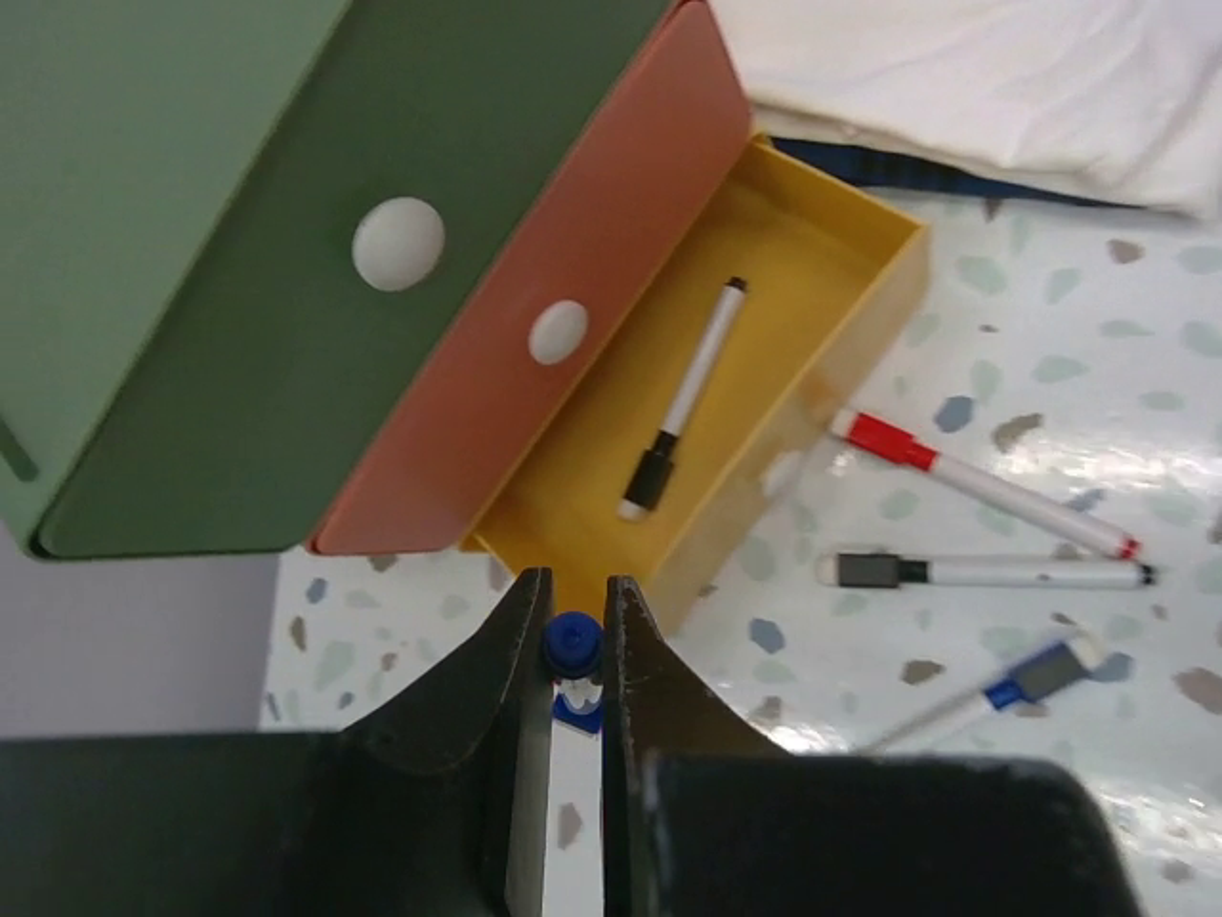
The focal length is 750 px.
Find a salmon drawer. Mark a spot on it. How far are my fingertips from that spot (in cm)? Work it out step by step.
Where the fingertips would meet: pixel (581, 588), depth ≈ 14.8 cm
Salmon drawer: pixel (663, 142), depth ≈ 21.3 cm
Forward = object depth - fingertip depth = 21.3 - 14.8 = 6.5 cm
Right of the fingertips ≈ 2.0 cm
Down from the fingertips ≈ -11.7 cm
Straight-line distance = √(forward² + right² + down²) = √(6.5² + 2.0² + (-11.7)²) = 13.5 cm
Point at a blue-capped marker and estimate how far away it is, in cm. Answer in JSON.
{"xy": [1058, 667], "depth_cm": 25.3}
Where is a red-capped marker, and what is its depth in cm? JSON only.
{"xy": [871, 434], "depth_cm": 28.7}
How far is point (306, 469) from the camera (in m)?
0.190
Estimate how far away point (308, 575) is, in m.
0.408
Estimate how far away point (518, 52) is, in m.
0.158
